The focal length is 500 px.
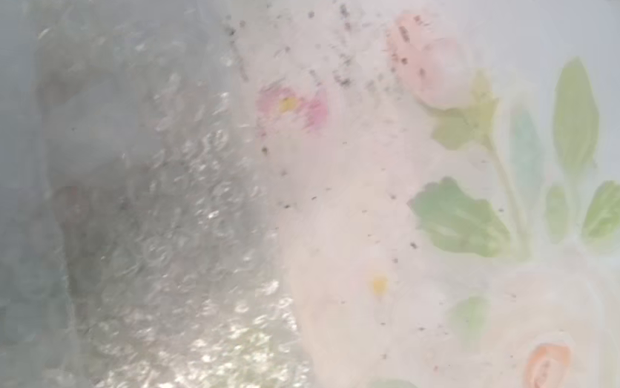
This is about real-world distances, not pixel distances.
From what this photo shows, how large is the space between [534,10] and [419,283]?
13.3 cm

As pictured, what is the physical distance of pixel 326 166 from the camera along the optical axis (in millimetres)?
180

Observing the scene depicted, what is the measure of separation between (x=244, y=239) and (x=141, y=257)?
33 mm

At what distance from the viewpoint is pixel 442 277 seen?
20.1 centimetres

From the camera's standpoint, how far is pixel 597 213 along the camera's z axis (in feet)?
0.806

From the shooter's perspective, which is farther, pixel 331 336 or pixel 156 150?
pixel 331 336

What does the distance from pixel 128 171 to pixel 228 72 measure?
0.045 m

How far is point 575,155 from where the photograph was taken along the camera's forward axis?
241mm

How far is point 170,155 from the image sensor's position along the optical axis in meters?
0.155

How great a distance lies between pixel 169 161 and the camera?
15.4 centimetres

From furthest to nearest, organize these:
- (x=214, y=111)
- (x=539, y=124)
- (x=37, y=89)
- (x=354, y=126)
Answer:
(x=539, y=124)
(x=354, y=126)
(x=214, y=111)
(x=37, y=89)

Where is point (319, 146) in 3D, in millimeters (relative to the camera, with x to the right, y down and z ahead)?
(3, -15, 179)

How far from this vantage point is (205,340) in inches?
6.13

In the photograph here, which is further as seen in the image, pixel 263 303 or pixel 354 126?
pixel 354 126

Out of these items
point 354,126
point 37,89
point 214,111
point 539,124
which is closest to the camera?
point 37,89

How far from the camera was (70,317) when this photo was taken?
0.139m

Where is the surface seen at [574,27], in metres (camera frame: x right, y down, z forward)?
(0.126, -0.075, 0.247)

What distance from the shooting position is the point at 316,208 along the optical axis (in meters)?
0.177

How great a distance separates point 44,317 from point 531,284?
19.2 cm

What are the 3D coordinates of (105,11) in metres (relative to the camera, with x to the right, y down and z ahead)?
(-0.062, -0.051, 0.148)

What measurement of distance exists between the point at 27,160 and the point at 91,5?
0.047 meters

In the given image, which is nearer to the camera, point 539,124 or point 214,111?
point 214,111

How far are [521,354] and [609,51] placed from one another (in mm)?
150
